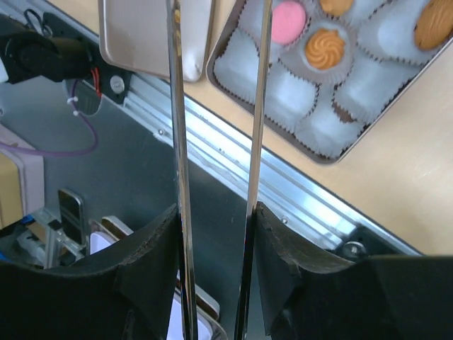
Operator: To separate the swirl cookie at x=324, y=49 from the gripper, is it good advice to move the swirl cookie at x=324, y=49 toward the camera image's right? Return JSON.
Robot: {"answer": "yes"}
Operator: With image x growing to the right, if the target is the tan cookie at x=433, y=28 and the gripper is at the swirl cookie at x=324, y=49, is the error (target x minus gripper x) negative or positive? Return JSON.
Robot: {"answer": "positive"}
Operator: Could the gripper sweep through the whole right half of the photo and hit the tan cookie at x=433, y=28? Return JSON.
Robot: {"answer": "yes"}
